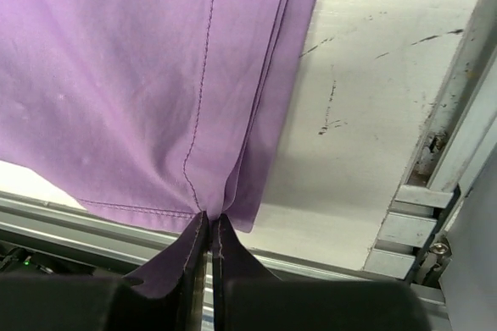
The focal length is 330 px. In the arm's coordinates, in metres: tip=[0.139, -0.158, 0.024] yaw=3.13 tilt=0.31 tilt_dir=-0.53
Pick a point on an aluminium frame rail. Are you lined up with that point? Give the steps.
Aluminium frame rail: at (39, 217)
Going straight down, the gripper lands at: (223, 193)
Gap right in the picture ≈ -0.147 m
Gap up in the picture ≈ -0.074 m
Picture right, in the arm's axes = (cos(yaw), sin(yaw)) = (cos(3.13), sin(3.13)) = (-1.000, 0.012)
Picture up, in the arm's axes = (-sin(yaw), cos(yaw)) = (-0.012, -1.000)
Move = gap right · picture right + gap up · picture up = -0.147 · (-1.000, 0.012) + (-0.074) · (-0.012, -1.000) = (0.148, 0.072) m
Goal = tip + move = (0.139, -0.158) + (0.148, 0.072) = (0.287, -0.086) m
Length of the move = √(0.148² + 0.072²) = 0.165 m
Lined up (within 0.02 m)? 0.165 ≥ 0.02, so no
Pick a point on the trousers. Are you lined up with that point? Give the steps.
Trousers: at (98, 86)
Going straight down, the gripper lands at: (223, 193)
Gap right in the picture ≈ -0.055 m
Gap up in the picture ≈ 0.049 m
Picture right, in the arm's axes = (cos(yaw), sin(yaw)) = (cos(3.13), sin(3.13)) = (-1.000, 0.012)
Picture up, in the arm's axes = (-sin(yaw), cos(yaw)) = (-0.012, -1.000)
Move = gap right · picture right + gap up · picture up = -0.055 · (-1.000, 0.012) + 0.049 · (-0.012, -1.000) = (0.054, -0.050) m
Goal = tip + move = (0.139, -0.158) + (0.054, -0.050) = (0.193, -0.208) m
Length of the move = √(0.054² + (-0.050)²) = 0.074 m
Lined up (within 0.02 m)? 0.074 ≥ 0.02, so no
